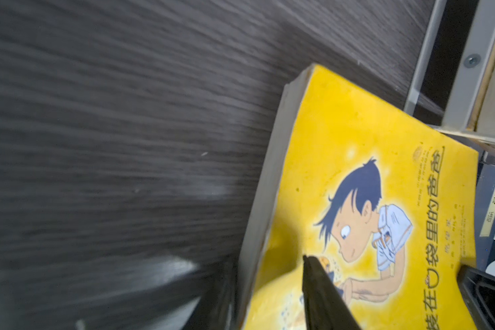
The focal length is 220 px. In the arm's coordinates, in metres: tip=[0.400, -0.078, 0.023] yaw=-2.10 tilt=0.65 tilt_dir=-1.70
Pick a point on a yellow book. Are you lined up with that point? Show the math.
Yellow book: at (363, 199)
Going straight down, the gripper lands at: (266, 272)
Gap right in the picture ≈ 0.056 m
Gap up in the picture ≈ 0.019 m
Picture right, in the arm's axes = (cos(yaw), sin(yaw)) = (cos(-2.10), sin(-2.10)) = (-0.505, -0.863)
Picture up, in the arm's axes = (-sin(yaw), cos(yaw)) = (0.863, -0.505)
Move = gap right × picture right + gap up × picture up = 0.056 × (-0.505, -0.863) + 0.019 × (0.863, -0.505) = (-0.012, -0.058) m
Target = tip + move = (0.400, -0.078) + (-0.012, -0.058) = (0.388, -0.136) m
Distance to move = √((-0.012)² + (-0.058)²) = 0.059 m
Lined up (within 0.02 m)? 0.059 ≥ 0.02, so no
